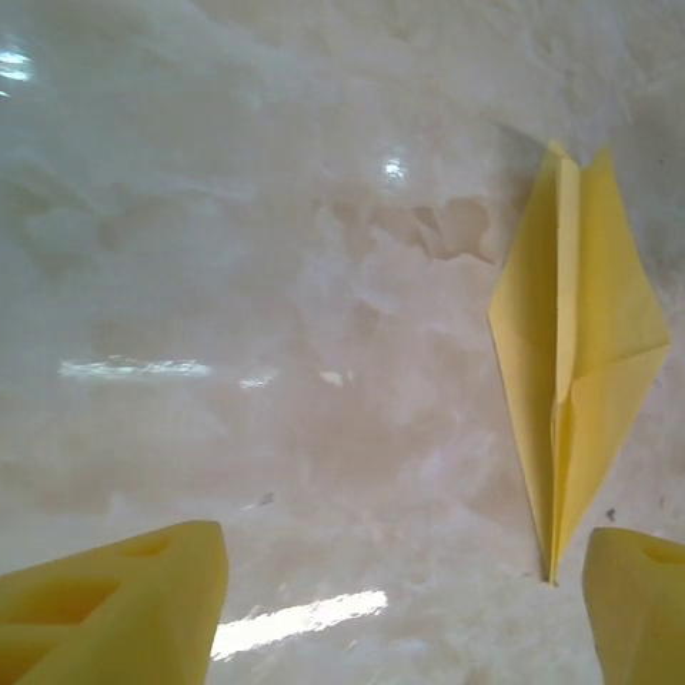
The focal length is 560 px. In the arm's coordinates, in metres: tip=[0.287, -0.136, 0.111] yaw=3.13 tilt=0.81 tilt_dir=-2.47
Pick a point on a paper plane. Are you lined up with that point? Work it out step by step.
Paper plane: at (575, 357)
Where the gripper would land if it went straight down: (201, 463)
Offset right in the picture ≈ 0.156 m
Offset up in the picture ≈ 0.033 m
Picture right, in the arm's axes = (cos(yaw), sin(yaw)) = (cos(3.13), sin(3.13)) = (-1.000, 0.012)
Picture up, in the arm's axes = (-sin(yaw), cos(yaw)) = (-0.012, -1.000)
Move = offset right * picture right + offset up * picture up = 0.156 * (-1.000, 0.012) + 0.033 * (-0.012, -1.000) = (-0.156, -0.031) m
Target = tip + move = (0.287, -0.136) + (-0.156, -0.031) = (0.131, -0.167) m
Distance to move = sqrt((-0.156)^2 + (-0.031)^2) = 0.159 m
Lined up (within 0.02 m)? 0.159 >= 0.02, so no
